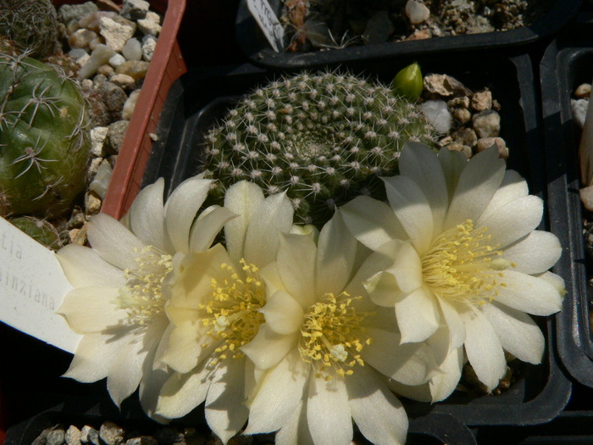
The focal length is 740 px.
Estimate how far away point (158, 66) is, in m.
0.147
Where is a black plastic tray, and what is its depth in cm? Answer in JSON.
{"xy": [523, 158], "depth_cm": 13.6}
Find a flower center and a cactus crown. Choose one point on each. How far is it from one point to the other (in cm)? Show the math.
Flower center: pixel (235, 309), depth ≈ 10.5 cm
Cactus crown: pixel (314, 140), depth ≈ 12.4 cm
Gap in the image plane ≈ 2.9 cm
Depth gap = 12.4 − 10.5 = 1.9 cm
Total distance = √(gap in the image plane² + depth gap²) = √(2.9² + 1.9²) = 3.5 cm
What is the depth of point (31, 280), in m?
0.108
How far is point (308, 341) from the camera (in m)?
0.104
